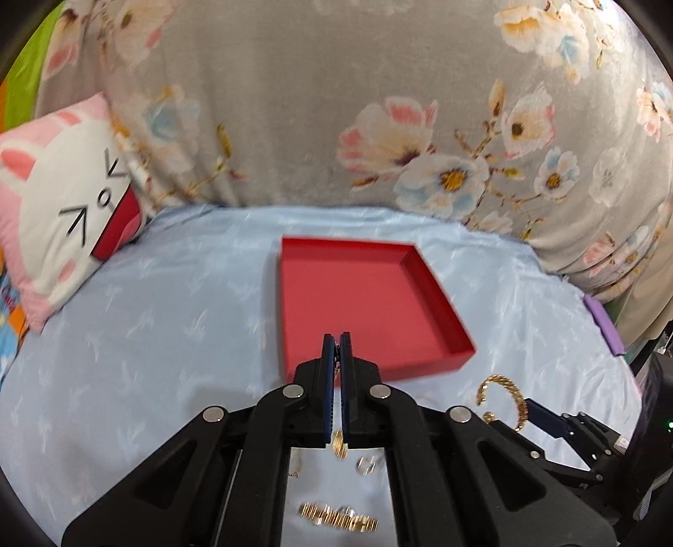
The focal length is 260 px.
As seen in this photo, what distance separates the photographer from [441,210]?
577mm

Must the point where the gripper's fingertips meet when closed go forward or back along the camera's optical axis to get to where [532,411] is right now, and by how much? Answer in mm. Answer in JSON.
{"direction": "forward", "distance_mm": 23}

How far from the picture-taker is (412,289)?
439 mm

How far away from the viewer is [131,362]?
0.231m

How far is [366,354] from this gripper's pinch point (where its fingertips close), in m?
0.211

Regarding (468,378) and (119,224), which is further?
(119,224)

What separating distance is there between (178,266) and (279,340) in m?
0.214

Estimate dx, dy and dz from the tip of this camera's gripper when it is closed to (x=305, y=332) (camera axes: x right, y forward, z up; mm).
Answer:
(-41, 203, -43)

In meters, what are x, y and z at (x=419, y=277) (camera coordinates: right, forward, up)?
(0.147, 0.439, -0.008)

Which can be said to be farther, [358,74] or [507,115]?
[507,115]

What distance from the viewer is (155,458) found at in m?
0.042

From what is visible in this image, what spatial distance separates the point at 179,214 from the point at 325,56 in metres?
0.426

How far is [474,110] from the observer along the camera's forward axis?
14.61 inches

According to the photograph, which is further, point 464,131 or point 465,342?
point 464,131

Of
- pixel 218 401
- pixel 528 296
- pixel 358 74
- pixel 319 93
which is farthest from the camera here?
pixel 528 296

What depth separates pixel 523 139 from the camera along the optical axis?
400mm

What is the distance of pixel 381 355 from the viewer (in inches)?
12.89

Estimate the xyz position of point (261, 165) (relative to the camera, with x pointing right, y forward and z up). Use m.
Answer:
(-0.147, 0.461, 0.209)

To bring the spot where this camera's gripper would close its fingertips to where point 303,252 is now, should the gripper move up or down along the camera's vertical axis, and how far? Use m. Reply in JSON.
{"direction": "up", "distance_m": 0.070}

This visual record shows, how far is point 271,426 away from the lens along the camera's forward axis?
61 millimetres

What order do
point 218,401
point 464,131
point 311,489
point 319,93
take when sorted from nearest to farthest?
point 311,489
point 218,401
point 319,93
point 464,131

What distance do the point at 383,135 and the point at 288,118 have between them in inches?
7.00

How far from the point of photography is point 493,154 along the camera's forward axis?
0.442 meters

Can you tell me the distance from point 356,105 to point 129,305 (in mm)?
491

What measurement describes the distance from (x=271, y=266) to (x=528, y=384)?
1.567ft

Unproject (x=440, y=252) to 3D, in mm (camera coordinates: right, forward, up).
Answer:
(214, 505, 42)

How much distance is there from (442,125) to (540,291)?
48.4 centimetres
